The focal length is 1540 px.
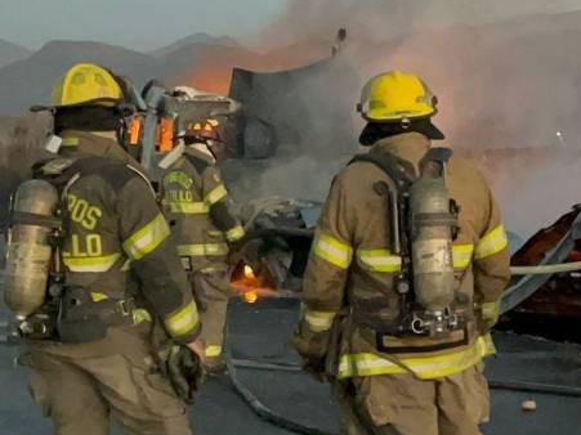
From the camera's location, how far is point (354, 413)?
571cm

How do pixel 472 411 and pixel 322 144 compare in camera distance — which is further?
pixel 322 144

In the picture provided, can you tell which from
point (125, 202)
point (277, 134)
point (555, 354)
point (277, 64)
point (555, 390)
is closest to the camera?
point (125, 202)

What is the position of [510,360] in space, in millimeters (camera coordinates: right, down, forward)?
(1727, 1130, 11960)

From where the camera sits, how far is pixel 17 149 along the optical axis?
190ft

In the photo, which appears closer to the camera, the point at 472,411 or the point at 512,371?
the point at 472,411

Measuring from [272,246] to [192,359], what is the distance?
1141 cm

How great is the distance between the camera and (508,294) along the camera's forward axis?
42.3 ft

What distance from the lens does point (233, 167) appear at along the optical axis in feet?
62.2

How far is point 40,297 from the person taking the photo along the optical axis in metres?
5.35

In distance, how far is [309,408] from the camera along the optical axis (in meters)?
9.50

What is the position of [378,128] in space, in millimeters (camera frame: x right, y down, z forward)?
(321, -328, 5634)

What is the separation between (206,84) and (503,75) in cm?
640

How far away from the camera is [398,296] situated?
5493 mm

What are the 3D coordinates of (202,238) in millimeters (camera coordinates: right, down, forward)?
(-597, 147, 10677)

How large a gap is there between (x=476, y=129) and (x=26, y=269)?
67.5ft

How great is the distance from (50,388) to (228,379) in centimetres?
509

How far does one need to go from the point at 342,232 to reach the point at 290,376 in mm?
5495

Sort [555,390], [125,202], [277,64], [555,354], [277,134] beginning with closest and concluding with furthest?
[125,202], [555,390], [555,354], [277,134], [277,64]

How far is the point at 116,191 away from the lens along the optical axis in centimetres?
534

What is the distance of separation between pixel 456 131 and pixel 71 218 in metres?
20.0

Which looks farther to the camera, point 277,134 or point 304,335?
point 277,134

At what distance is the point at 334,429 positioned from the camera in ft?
28.3
